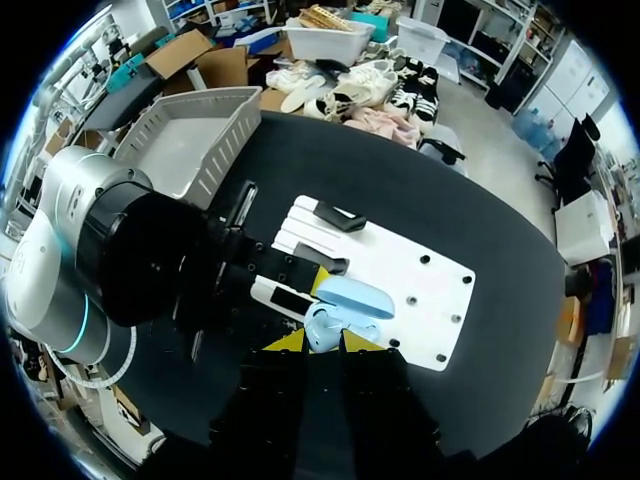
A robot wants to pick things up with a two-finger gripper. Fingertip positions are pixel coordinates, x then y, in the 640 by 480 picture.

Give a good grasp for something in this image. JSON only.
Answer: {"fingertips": [[332, 235], [344, 209]]}

